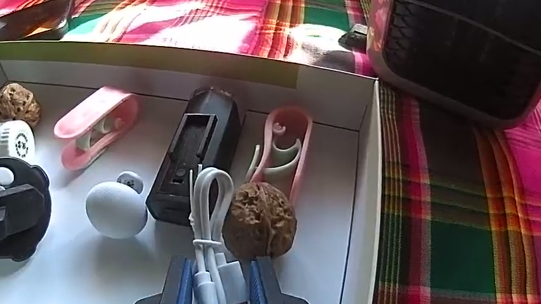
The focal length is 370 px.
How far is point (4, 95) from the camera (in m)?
0.17
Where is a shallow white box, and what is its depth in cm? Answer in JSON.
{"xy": [78, 291], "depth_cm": 13.7}
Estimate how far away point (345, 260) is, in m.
0.14
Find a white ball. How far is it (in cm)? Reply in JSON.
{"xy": [115, 207], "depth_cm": 13.8}
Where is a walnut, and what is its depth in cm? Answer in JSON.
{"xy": [260, 218], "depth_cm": 12.6}
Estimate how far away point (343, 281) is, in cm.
13.3
